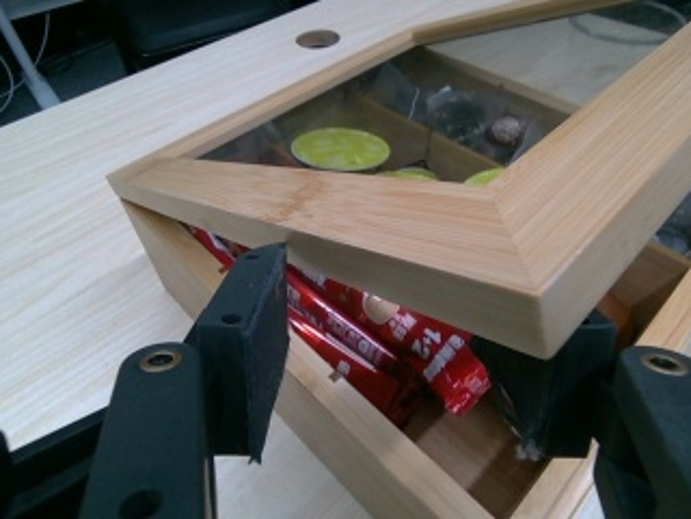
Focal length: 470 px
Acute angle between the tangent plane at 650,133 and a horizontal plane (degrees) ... 18
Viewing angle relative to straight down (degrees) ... 42
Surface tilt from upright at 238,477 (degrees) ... 90
